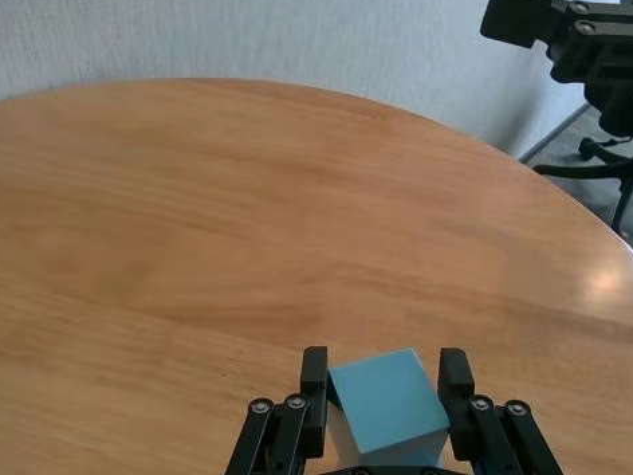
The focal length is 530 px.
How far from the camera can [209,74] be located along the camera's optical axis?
0.601m

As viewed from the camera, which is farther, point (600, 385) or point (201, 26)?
point (201, 26)

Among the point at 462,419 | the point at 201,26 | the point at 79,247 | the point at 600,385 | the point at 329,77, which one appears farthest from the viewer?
the point at 329,77

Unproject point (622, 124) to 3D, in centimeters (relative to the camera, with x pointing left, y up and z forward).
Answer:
(-83.0, 30.7, 136.2)

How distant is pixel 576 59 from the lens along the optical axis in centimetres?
15.4

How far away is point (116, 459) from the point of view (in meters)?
0.232

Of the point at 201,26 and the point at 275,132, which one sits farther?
the point at 201,26

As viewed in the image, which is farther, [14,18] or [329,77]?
[329,77]

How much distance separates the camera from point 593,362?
29.0 centimetres

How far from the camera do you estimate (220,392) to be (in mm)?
260

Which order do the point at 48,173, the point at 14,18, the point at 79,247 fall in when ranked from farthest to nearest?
the point at 14,18 > the point at 48,173 > the point at 79,247

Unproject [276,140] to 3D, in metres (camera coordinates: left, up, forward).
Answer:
(0.032, 0.081, 0.439)

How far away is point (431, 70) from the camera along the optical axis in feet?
3.279

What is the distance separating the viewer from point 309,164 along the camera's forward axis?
41.7 centimetres

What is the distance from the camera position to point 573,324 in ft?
1.022

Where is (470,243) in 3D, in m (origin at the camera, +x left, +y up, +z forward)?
(-0.107, -0.004, 0.361)

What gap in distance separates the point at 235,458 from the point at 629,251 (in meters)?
0.345

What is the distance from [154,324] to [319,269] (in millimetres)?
102

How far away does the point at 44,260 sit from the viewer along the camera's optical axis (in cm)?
31.7

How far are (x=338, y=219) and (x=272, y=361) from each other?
0.416 feet

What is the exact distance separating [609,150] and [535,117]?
0.419m

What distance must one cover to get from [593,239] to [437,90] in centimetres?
75.4

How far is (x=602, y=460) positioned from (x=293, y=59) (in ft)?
1.924
